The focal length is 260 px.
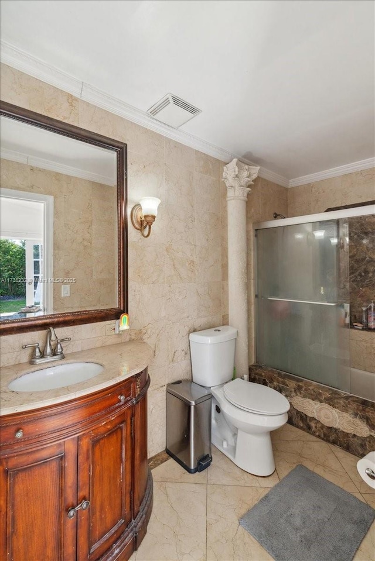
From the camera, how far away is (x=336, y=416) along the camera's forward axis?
6.86ft

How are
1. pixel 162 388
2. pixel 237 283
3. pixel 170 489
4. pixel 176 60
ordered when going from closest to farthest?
pixel 176 60 → pixel 170 489 → pixel 162 388 → pixel 237 283

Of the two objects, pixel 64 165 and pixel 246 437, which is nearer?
pixel 64 165

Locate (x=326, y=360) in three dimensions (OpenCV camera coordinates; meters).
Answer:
(1.24, 0.71, 2.36)

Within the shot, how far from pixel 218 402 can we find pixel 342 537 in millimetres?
947

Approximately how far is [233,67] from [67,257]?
1405 mm

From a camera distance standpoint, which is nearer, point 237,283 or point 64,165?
point 64,165

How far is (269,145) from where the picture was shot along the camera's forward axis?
7.63ft

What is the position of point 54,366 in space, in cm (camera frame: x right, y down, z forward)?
(-68, 44, 134)

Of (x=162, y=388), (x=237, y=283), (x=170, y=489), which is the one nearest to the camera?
(x=170, y=489)

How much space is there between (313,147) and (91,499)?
9.56 ft

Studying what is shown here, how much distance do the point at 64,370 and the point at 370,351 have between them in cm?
276

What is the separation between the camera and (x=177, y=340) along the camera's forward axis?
2.11 metres

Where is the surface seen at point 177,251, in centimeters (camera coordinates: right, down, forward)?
(-8, -23, 209)

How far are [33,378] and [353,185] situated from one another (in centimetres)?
327

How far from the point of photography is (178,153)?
2.10 m

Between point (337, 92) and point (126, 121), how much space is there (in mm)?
1377

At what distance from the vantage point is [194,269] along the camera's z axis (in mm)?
2225

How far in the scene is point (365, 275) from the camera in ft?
8.48

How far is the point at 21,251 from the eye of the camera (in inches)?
54.0

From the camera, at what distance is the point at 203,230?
2.29m

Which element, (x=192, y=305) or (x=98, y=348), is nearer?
(x=98, y=348)

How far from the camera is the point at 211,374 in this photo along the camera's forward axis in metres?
2.08
